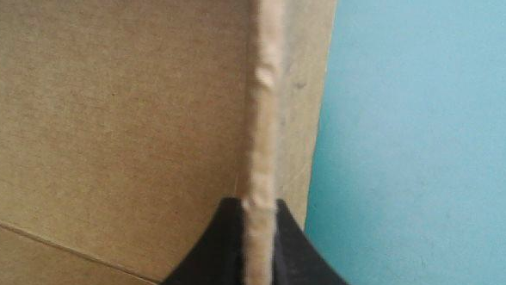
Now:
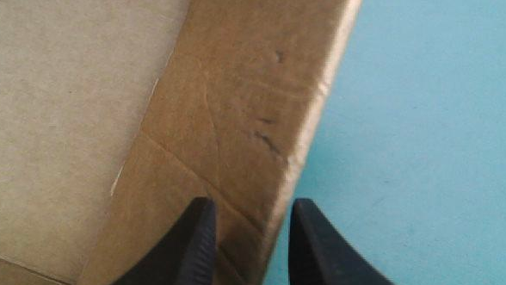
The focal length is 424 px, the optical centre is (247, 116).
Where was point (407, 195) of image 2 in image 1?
[449, 198]
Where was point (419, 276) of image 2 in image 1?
[471, 256]
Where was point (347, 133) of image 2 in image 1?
[398, 160]
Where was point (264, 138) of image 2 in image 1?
moved
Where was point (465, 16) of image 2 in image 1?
[462, 75]
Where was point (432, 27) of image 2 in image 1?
[441, 85]
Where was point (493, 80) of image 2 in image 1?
[492, 112]
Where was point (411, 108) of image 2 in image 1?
[439, 138]
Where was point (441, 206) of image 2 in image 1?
[476, 202]
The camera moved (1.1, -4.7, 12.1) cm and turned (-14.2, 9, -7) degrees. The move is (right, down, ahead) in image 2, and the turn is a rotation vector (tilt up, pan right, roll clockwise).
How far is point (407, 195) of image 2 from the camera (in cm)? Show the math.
Same point in image 1: (449, 198)
Lens distortion: small
Corrected for the turn = (449, 198) rotated by (14.2, -9, 7) degrees = (365, 109)
Shift in y = 109 - 195 = -86 px
Pixels from centre = 109 - 116 = -7 px
Depth = (focal length × move down - pixels from centre × move ahead) / shift = (424 × (-4.7) - (-7) × 12.1) / (-86) = (-1992.8 - (-84.7)) / (-86) = -1908.1 / (-86) = 22.2 cm
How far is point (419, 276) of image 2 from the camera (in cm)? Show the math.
Same point in image 1: (471, 256)
Lens distortion: small
Corrected for the turn = (471, 256) rotated by (14.2, -9, 7) degrees = (372, 160)
Shift in y = 160 - 276 = -116 px
Pixels from centre = 160 - 116 = 44 px
Depth = (focal length × move down - pixels from centre × move ahead) / shift = (424 × (-4.7) - 44 × 12.1) / (-116) = (-1992.8 - 532.4) / (-116) = -2525.2 / (-116) = 21.8 cm
